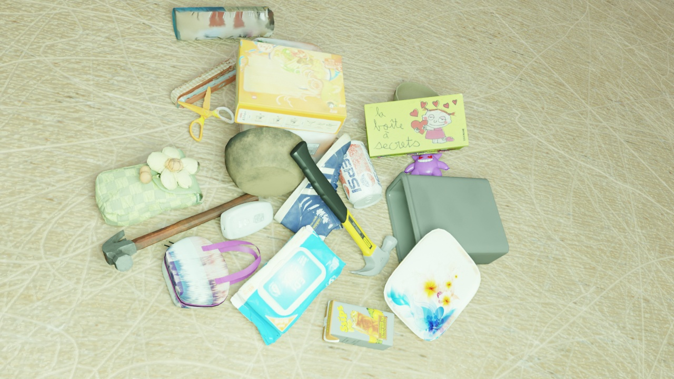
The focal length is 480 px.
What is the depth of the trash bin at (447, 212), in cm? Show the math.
Endpoints: (389, 218), (500, 218)
Actual size ≈ 24.1 cm
Size in the image = 500 − 389 = 111 px
Depth = focal length × actual size ÷ size in the image = 480 × 24.1 ÷ 111 = 104.2 cm
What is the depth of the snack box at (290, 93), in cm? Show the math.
Endpoints: (236, 86), (344, 86)
Actual size ≈ 20.0 cm
Size in the image = 344 − 236 = 108 px
Depth = focal length × actual size ÷ size in the image = 480 × 20.0 ÷ 108 = 88.9 cm
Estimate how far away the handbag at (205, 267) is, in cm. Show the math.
Endpoints: (162, 265), (259, 265)
Actual size ≈ 17.6 cm
Size in the image = 259 − 162 = 97 px
Depth = focal length × actual size ÷ size in the image = 480 × 17.6 ÷ 97 = 87.1 cm
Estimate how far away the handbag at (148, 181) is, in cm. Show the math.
Endpoints: (96, 201), (199, 168)
Actual size ≈ 19.7 cm
Size in the image = √((199 − 96)² + (201 − 168)²) = 108 px
Depth = focal length × actual size ÷ size in the image = 480 × 19.7 ÷ 108 = 87.6 cm
